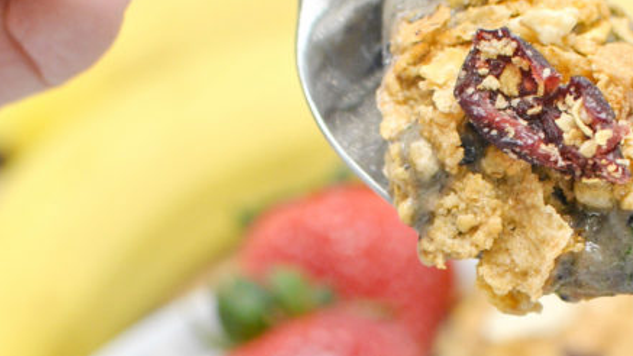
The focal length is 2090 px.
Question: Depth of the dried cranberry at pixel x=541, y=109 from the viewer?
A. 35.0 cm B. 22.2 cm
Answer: B

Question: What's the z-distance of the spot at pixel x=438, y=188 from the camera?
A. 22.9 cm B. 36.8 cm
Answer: A

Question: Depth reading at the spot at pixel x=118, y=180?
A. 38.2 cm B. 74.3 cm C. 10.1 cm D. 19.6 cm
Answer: A

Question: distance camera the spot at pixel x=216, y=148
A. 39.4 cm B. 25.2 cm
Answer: A

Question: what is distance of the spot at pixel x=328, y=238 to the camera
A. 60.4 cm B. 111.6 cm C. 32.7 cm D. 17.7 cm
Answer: C

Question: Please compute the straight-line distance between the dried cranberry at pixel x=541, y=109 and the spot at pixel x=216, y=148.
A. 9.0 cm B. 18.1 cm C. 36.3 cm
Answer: B

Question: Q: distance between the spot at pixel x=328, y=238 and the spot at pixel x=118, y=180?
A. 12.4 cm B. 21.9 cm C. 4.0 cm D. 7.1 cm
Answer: D

